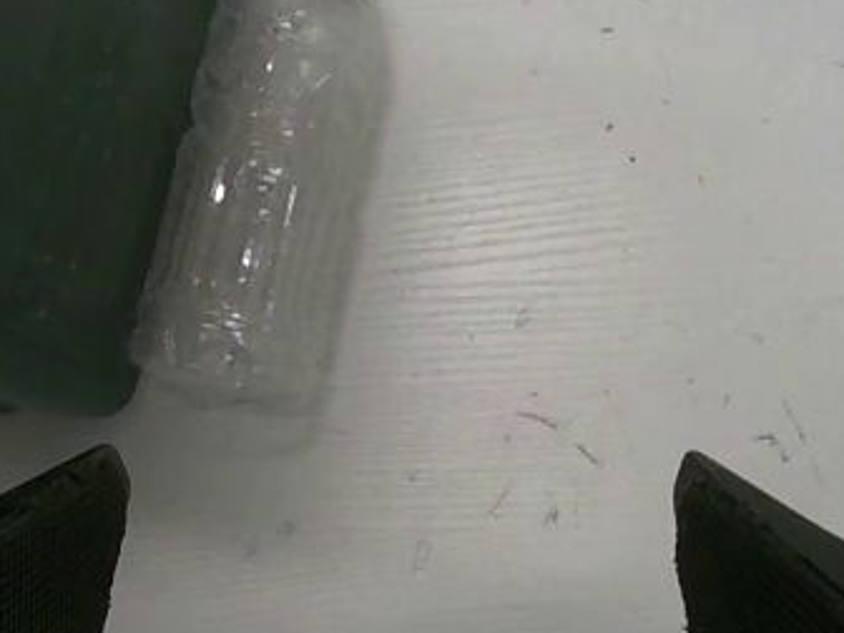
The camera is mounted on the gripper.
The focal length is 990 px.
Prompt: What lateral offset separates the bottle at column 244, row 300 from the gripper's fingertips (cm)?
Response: 5.9 cm left, approximately.

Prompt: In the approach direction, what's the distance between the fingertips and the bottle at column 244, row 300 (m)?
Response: Around 0.143 m to go.

